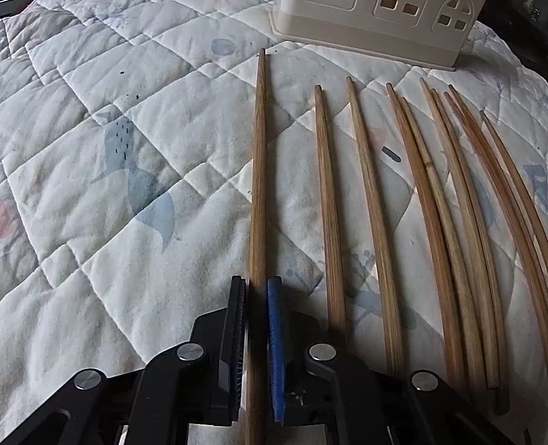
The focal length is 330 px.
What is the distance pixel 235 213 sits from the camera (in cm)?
14.8

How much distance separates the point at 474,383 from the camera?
0.376ft

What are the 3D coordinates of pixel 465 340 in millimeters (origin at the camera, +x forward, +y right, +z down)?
(128, 88, 55)

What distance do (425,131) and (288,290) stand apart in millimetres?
156

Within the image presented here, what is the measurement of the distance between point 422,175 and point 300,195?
0.076 meters

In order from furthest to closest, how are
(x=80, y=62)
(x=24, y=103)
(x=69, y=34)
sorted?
(x=69, y=34), (x=80, y=62), (x=24, y=103)

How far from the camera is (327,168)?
167 mm

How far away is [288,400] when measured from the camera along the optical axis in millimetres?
65

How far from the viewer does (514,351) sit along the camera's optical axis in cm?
13.1

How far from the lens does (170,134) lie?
0.169 metres

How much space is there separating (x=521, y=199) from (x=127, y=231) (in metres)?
0.253

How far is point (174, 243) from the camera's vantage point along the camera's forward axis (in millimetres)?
135

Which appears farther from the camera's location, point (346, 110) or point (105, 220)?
point (346, 110)

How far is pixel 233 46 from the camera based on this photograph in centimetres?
22.9

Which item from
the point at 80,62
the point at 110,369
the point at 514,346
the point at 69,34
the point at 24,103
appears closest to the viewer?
the point at 110,369

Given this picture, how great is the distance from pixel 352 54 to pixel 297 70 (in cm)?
6.9

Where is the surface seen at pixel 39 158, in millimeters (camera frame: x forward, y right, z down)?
(147, -128, -33)

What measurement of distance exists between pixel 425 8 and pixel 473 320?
9.78 inches

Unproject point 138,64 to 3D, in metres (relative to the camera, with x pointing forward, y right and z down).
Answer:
(0.202, -0.095, -0.110)

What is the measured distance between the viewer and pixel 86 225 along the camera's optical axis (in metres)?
0.132

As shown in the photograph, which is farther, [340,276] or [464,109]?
[464,109]

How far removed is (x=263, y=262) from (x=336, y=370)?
2.72 inches

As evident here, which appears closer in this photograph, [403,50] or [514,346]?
[514,346]
